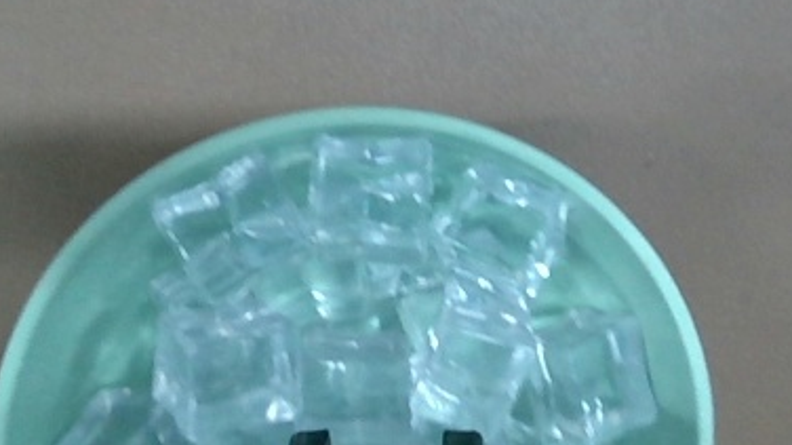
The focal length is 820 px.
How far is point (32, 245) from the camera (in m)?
0.190
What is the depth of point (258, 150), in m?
0.157
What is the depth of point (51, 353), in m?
0.148
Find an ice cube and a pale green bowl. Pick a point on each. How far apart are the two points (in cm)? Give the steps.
Ice cube: pixel (226, 376), depth ≈ 16.6 cm
Pale green bowl: pixel (81, 340), depth ≈ 15.5 cm
Offset in the image plane ≈ 2.7 cm
Depth offset = 16.6 - 15.5 = 1.1 cm
Distance = √(offset in the image plane² + depth offset²) = √(2.7² + 1.1²) = 2.9 cm
